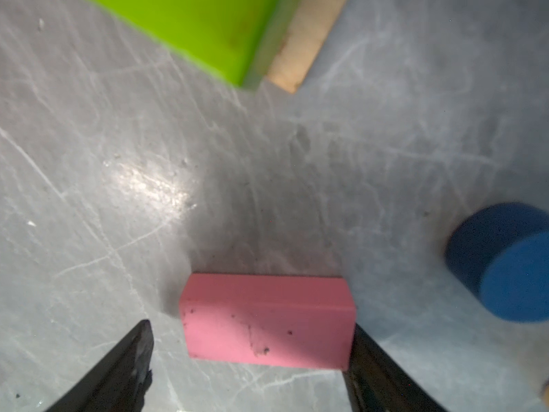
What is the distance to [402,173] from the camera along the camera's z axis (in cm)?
7.7

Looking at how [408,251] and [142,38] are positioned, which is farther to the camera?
[408,251]

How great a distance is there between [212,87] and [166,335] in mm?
105

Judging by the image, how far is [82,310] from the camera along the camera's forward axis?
0.102m

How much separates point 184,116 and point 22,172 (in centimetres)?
6.9

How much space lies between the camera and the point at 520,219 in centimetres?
7.3

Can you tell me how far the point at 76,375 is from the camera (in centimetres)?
12.2

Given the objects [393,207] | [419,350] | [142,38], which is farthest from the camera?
[419,350]

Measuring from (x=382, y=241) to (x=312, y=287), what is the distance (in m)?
0.028

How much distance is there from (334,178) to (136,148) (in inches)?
2.62

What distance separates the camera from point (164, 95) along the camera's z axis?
6.7 centimetres

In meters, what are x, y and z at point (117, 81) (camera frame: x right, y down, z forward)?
(-0.048, -0.036, 0.065)

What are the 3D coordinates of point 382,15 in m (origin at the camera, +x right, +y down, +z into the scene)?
(0.027, -0.045, 0.061)

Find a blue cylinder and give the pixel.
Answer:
(523, 263)

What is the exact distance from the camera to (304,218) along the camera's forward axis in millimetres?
83

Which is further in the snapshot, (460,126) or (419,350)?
(419,350)

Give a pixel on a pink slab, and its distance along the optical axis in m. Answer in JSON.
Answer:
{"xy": [266, 321], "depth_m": 0.082}

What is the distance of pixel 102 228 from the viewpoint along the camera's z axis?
0.084 m

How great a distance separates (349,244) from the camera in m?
0.086
